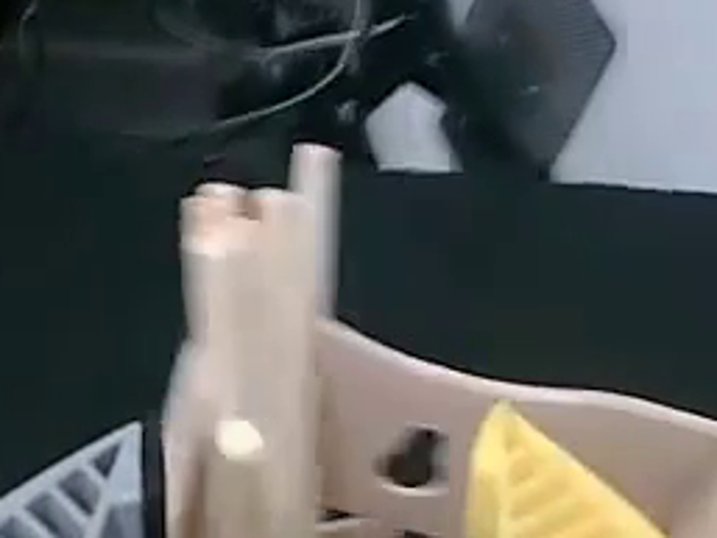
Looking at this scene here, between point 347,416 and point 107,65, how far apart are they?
4.540ft

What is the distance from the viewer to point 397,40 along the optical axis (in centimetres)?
150.5

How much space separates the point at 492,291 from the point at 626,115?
2.632 feet

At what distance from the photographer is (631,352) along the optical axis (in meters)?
0.450

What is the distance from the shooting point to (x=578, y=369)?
17.22 inches

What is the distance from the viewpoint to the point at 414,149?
1450mm

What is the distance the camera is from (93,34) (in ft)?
5.113

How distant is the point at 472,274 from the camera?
45.4 cm

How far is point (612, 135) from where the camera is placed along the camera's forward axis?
1.232m

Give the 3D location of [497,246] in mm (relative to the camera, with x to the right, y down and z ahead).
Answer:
(50, -8, 468)

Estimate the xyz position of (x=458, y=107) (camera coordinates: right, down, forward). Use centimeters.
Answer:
(11.5, -18.6, 146.8)

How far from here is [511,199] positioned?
19.28 inches

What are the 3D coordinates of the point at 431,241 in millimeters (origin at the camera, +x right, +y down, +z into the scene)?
(26, -10, 460)

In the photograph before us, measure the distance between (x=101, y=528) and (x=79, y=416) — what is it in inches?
10.33

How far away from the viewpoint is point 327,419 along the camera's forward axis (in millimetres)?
209

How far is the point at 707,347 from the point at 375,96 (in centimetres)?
107.9

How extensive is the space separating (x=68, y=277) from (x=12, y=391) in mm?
49
